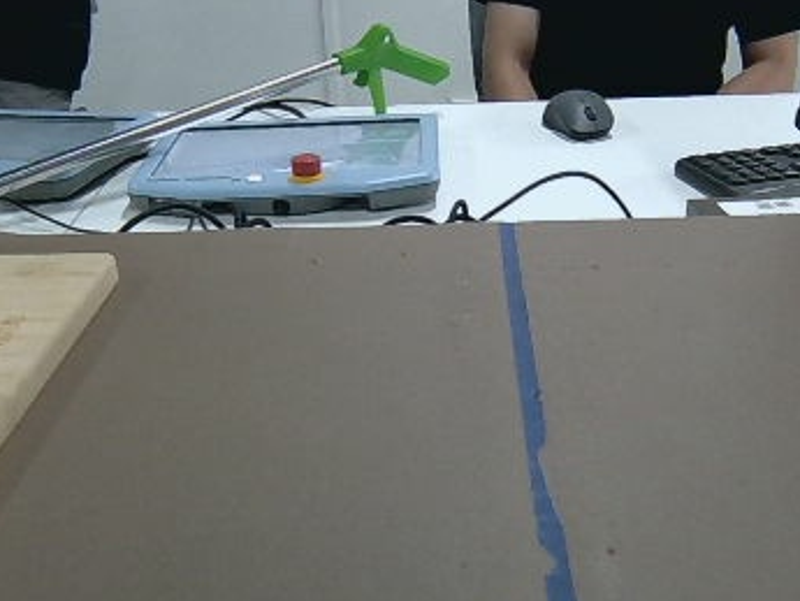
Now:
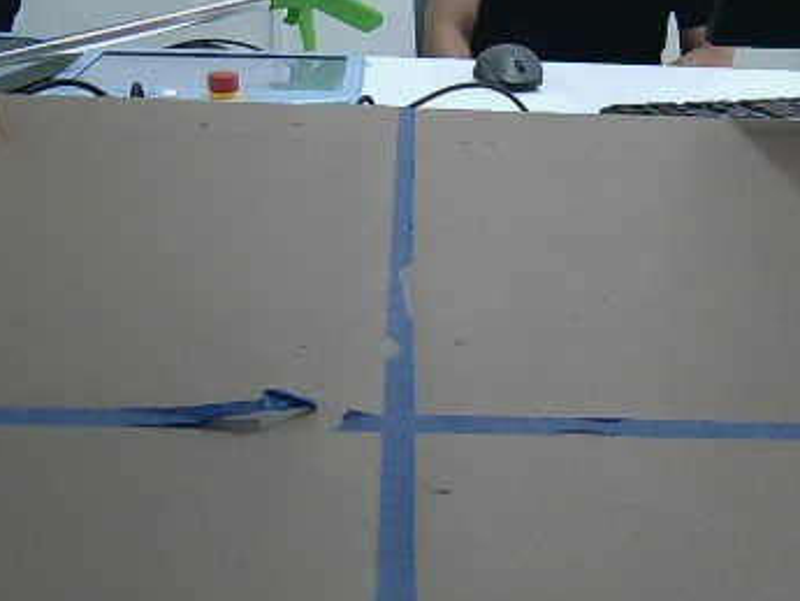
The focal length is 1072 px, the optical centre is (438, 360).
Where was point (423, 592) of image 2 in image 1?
out of view
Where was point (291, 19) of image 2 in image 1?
[361, 81]
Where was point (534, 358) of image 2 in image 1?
[686, 568]
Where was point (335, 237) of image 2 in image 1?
[467, 411]
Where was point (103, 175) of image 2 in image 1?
[232, 340]
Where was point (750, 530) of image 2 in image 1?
out of view
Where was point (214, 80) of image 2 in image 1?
[297, 163]
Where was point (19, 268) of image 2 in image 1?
[179, 474]
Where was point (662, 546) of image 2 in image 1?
out of view
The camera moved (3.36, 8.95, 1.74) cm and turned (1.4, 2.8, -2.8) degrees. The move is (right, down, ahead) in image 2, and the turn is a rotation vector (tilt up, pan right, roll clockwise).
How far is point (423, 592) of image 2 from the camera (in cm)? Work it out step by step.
Same point in image 1: out of view, so can't triangulate
Depth by eye ~ 25.9 cm
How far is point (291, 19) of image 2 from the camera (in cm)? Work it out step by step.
Same point in image 1: (361, 81)
Lens distortion: small
Corrected for the turn = (361, 81) rotated by (-1.4, -2.8, 2.8) degrees = (322, 103)
Disparity in y = 103 - 19 = 84 px
Pixels from centre = 103 - 360 = -257 px
Depth = (focal length * move down - pixels from centre * move ahead) / disparity = (1072 * 8.95 - (-257) * 1.74) / 84 = (9594.4 - (-447.18)) / 84 = 10041.58 / 84 = 119.5 cm
